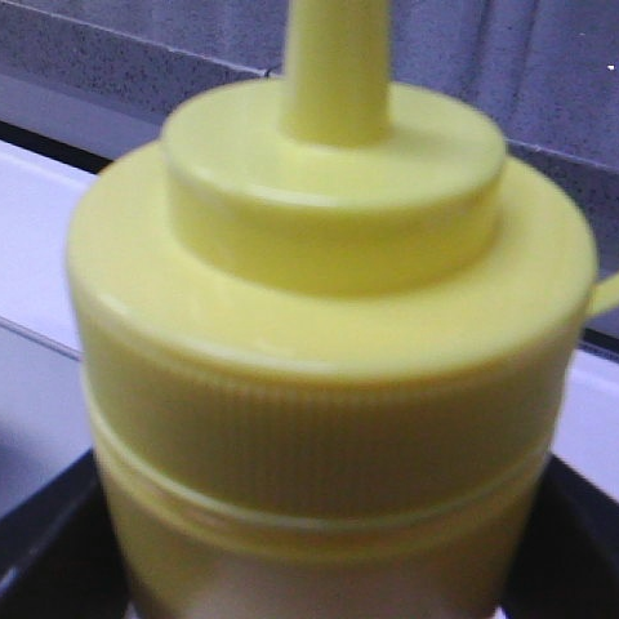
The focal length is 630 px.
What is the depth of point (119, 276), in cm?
6.4
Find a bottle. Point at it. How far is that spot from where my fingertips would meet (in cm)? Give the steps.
Where the fingertips would meet: pixel (329, 468), depth ~ 11.7 cm
Bottle: pixel (333, 295), depth ~ 6.2 cm
Forward = object depth - fingertip depth = 6.2 - 11.7 = -5.5 cm
Right of the fingertips ~ -0.1 cm
Down from the fingertips ~ -3.2 cm
Total distance = sqrt(forward**2 + right**2 + down**2) = sqrt((-5.5)**2 + (-0.1)**2 + (-3.2)**2) = 6.4 cm
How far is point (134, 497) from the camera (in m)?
0.073
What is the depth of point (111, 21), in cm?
36.5
